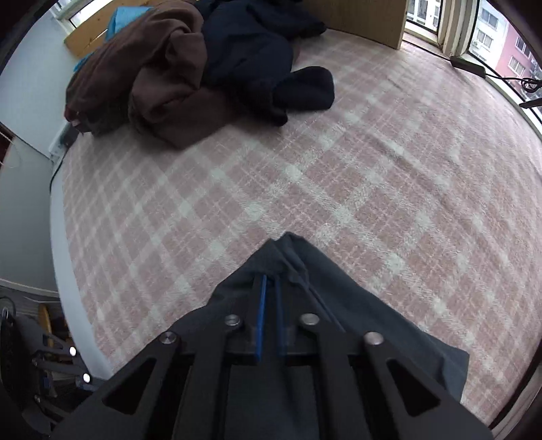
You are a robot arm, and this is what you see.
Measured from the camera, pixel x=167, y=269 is 0.171 m away.
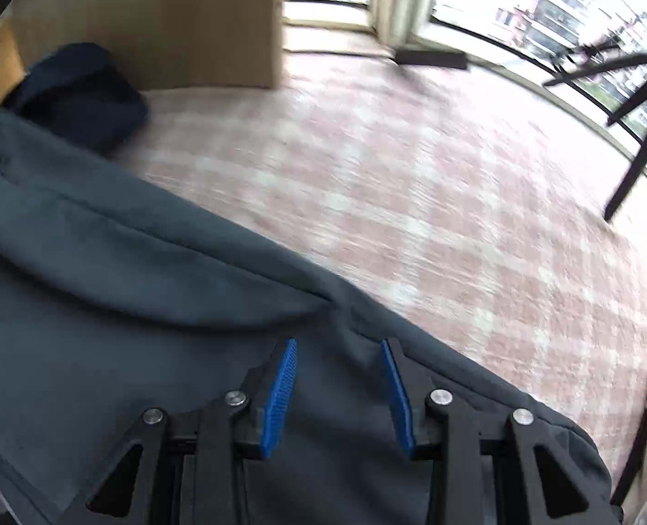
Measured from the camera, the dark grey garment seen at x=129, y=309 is 0.135 m away.
